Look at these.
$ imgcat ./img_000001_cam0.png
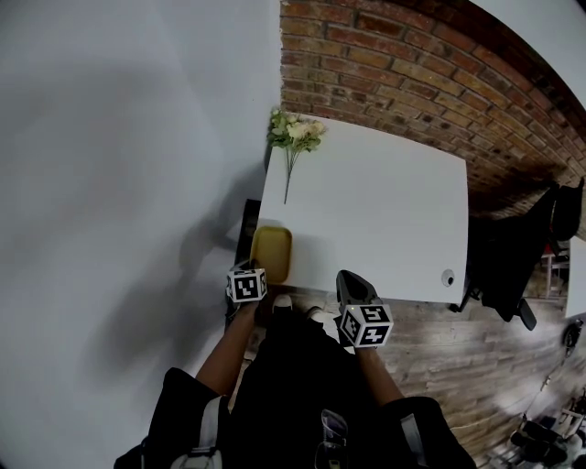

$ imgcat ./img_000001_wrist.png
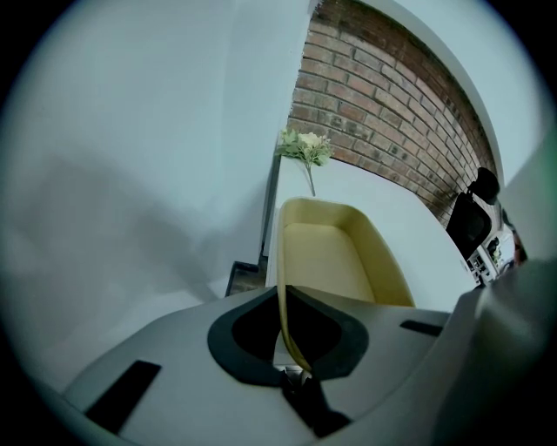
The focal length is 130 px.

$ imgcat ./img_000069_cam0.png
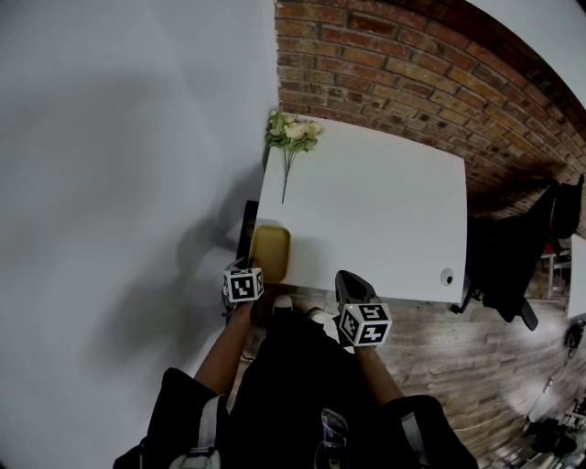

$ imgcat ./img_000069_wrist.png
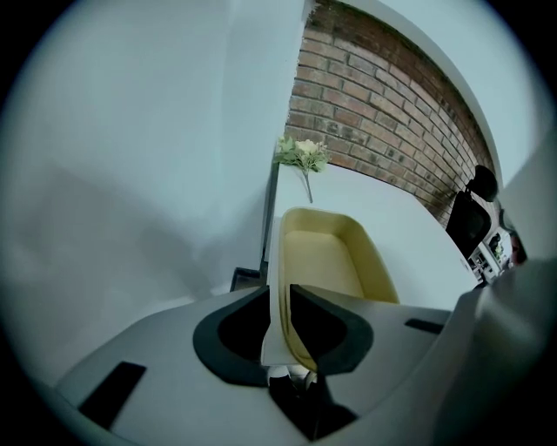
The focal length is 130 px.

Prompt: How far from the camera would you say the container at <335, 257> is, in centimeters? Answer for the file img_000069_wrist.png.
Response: As far as I can tell, the container at <335, 257> is 15.6 cm from the camera.

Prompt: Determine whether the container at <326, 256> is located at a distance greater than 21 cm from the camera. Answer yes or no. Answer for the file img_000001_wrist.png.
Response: No

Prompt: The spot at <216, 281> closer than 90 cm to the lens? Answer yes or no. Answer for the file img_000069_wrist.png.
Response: Yes

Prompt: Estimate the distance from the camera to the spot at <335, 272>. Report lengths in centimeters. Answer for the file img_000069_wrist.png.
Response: The spot at <335, 272> is at a depth of 14.6 cm.

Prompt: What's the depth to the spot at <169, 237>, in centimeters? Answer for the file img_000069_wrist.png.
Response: The depth of the spot at <169, 237> is 19.7 cm.

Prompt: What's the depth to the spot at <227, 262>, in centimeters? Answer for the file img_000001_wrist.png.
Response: The camera is separated from the spot at <227, 262> by 67.2 cm.

